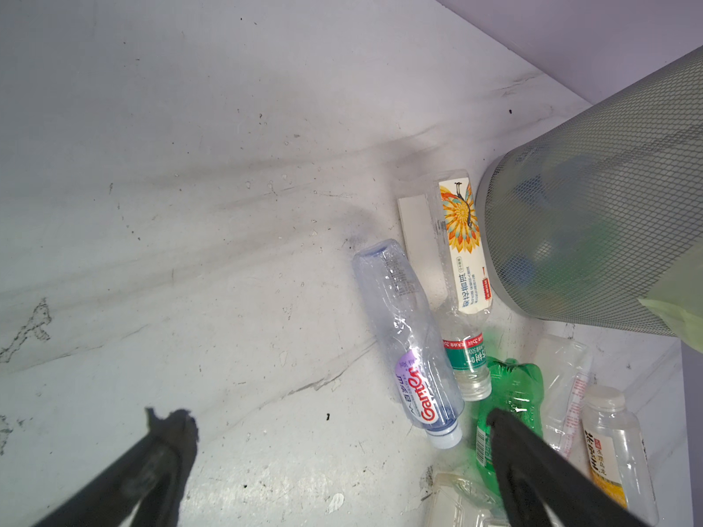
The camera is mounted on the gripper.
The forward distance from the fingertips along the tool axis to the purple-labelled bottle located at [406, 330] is 13.7 cm.
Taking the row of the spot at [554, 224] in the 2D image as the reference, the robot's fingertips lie below it.
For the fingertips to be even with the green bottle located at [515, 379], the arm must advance 15.4 cm.
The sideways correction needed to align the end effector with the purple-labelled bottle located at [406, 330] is 5.1 cm to the right.
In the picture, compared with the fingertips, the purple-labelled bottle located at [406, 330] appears higher.
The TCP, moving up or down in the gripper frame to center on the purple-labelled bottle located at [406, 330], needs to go 7.7 cm down.
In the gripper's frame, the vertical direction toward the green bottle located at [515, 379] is down.
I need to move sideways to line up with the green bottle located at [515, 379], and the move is 17.2 cm to the right.
